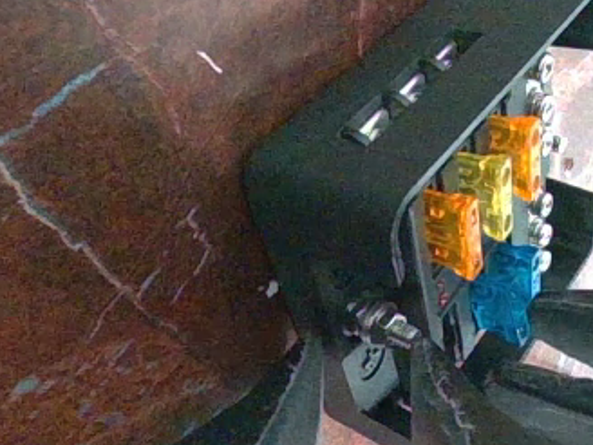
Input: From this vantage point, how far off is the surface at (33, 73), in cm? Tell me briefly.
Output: Roughly 9.2 centimetres.
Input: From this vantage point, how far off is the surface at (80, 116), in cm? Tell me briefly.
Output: Roughly 9.8 centimetres.
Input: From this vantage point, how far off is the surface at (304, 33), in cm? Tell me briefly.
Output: Roughly 12.7 centimetres.
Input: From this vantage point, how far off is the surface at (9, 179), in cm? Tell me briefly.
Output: Roughly 9.4 centimetres.
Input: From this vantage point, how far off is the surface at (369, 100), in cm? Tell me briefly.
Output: Roughly 12.6 centimetres.
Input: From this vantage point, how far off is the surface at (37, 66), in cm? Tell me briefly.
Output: Roughly 9.2 centimetres.
